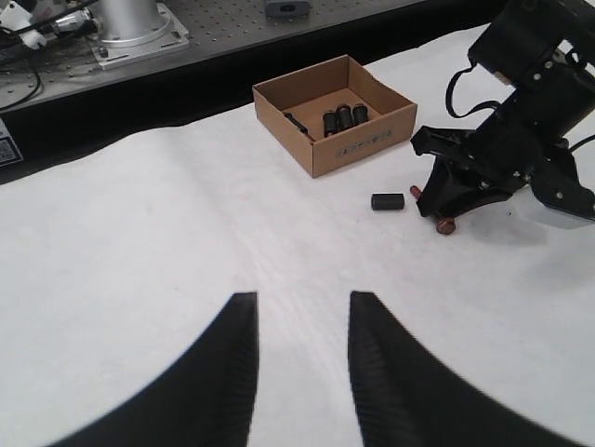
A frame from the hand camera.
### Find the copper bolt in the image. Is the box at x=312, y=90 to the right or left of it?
Left.

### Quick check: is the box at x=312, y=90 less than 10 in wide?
Yes.

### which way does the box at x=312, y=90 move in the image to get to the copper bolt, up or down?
Down.

